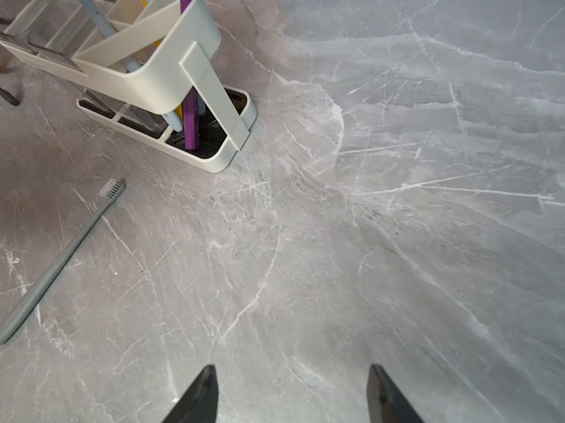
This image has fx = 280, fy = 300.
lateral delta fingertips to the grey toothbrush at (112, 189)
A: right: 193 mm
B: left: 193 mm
B
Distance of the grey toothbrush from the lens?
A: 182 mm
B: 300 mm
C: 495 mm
B
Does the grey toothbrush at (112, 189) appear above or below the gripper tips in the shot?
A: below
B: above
B
